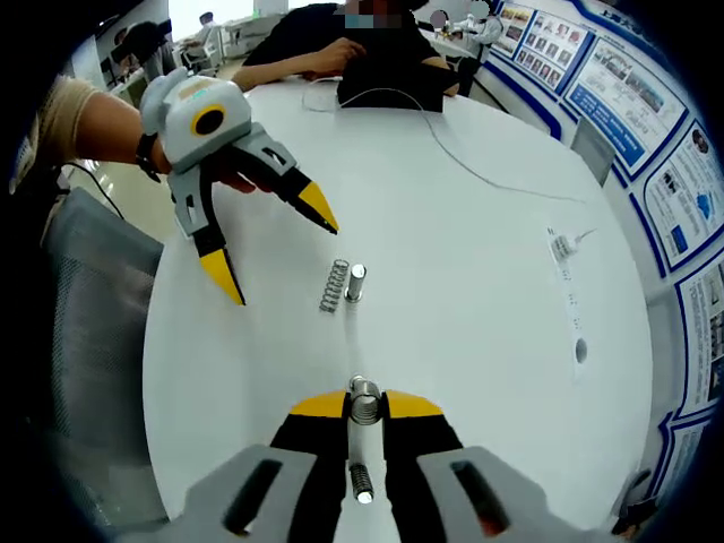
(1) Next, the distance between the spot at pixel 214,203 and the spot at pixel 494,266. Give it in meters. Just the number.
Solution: 0.370
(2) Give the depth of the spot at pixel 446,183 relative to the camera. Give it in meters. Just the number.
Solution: 0.317
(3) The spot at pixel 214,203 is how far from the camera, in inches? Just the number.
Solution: 10.0
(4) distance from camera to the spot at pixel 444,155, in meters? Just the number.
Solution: 0.347
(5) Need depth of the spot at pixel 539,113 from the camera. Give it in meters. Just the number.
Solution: 1.617
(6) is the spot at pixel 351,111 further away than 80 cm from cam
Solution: no
